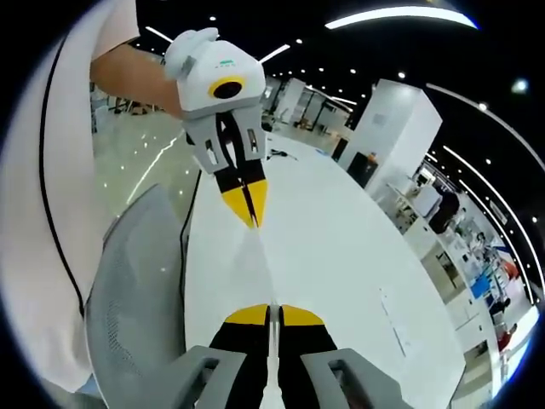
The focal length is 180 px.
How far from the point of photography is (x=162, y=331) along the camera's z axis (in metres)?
0.216

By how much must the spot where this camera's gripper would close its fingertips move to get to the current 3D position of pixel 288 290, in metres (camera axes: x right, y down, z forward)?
(0.025, 0.120, 0.283)

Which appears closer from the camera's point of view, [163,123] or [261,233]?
[261,233]

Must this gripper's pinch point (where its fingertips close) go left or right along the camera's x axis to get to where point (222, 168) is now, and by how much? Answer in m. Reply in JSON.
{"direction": "left", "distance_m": 0.063}

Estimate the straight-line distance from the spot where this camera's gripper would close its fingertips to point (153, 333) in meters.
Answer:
0.245

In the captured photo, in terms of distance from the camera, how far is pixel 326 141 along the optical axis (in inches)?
198.21

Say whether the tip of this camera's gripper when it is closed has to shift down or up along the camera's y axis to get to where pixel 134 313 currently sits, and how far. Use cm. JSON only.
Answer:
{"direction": "down", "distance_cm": 8.6}

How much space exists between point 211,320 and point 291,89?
6198mm

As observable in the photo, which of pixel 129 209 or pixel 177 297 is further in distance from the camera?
pixel 177 297

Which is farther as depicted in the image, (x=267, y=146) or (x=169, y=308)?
(x=267, y=146)

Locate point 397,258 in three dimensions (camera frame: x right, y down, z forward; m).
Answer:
(0.611, 0.198, 0.719)

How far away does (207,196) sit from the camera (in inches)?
22.37

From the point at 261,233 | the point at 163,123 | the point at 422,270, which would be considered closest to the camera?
the point at 261,233

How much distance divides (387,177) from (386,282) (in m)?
2.367

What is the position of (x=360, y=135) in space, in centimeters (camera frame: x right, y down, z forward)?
(159.0, -150.2, 274.8)

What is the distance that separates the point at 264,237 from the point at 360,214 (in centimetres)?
64.9

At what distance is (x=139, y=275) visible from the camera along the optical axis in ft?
0.764

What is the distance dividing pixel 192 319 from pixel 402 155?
3065mm

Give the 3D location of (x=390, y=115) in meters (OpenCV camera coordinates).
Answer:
(1.916, -1.685, 2.118)

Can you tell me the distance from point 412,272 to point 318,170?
892 millimetres

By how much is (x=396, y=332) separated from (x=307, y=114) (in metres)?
6.113

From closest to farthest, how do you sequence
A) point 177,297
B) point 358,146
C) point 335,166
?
1. point 177,297
2. point 335,166
3. point 358,146

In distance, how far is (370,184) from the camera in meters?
2.376

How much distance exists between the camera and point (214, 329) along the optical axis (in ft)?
0.920

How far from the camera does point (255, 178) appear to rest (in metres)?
0.189

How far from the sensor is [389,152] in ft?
6.963

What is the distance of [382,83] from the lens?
2.221 m
